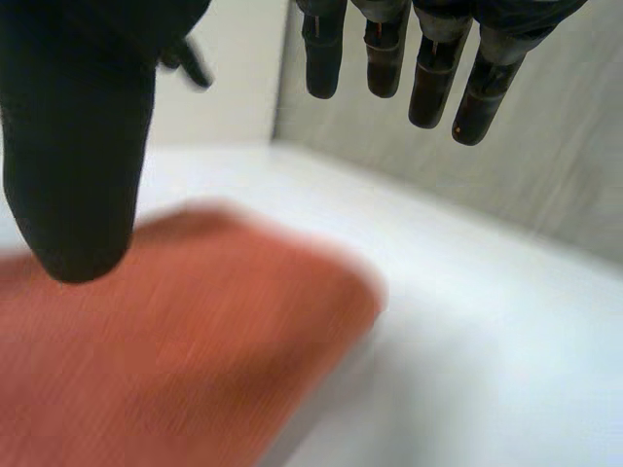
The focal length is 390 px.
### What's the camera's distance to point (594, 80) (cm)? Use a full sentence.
Point (594, 80) sits 47.4 centimetres from the camera.

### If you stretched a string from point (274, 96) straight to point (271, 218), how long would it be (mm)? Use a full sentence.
From point (274, 96) to point (271, 218) it is 442 millimetres.

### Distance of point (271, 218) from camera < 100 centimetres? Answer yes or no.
yes

